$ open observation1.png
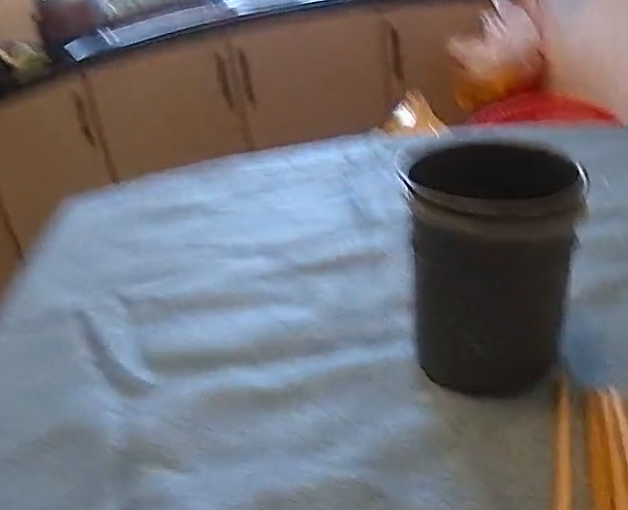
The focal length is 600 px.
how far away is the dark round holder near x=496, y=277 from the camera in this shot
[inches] 9.3 in
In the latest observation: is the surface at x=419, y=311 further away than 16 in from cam no
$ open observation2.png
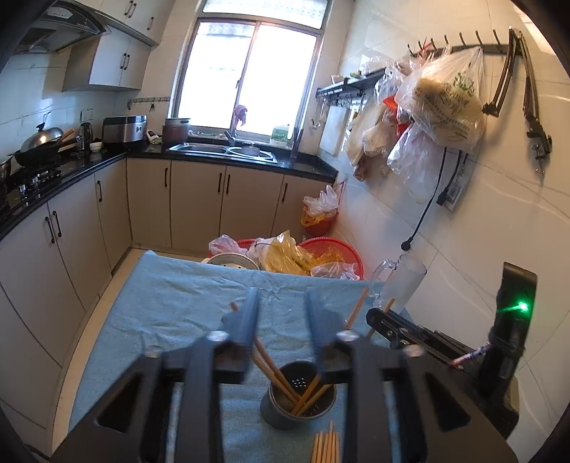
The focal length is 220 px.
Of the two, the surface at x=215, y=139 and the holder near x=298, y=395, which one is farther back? the surface at x=215, y=139
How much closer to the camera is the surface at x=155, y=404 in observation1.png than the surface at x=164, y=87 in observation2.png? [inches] 40.6 in
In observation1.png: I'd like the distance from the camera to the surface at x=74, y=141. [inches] 58.1 in
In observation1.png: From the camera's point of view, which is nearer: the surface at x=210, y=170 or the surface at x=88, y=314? the surface at x=88, y=314
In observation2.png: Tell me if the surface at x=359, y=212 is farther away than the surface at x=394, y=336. yes
